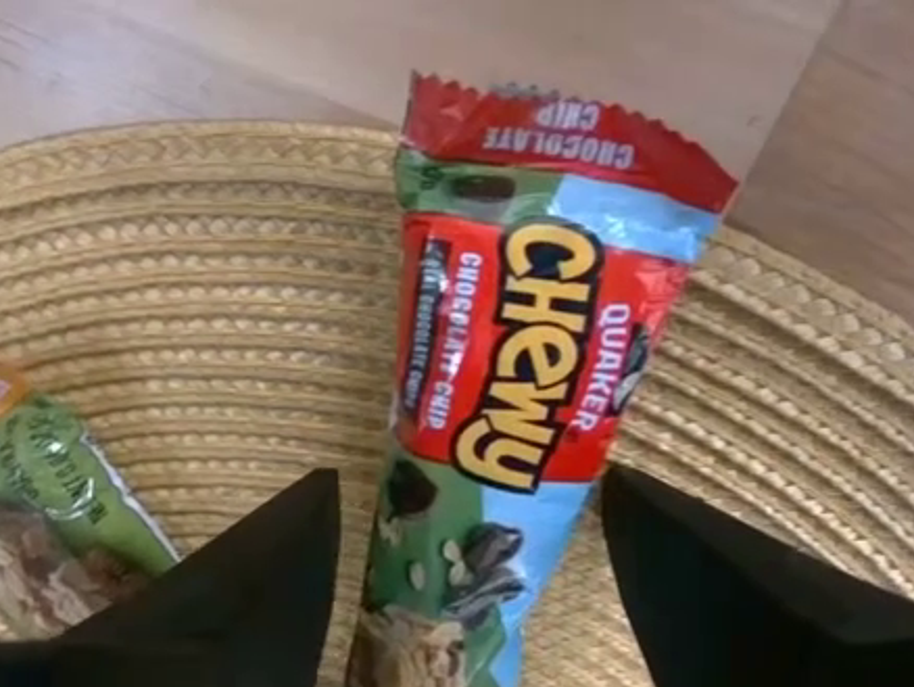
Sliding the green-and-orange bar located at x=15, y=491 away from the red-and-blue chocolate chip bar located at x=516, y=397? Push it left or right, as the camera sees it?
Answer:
Left.
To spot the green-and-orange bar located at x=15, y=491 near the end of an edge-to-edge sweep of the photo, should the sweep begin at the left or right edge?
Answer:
Right.
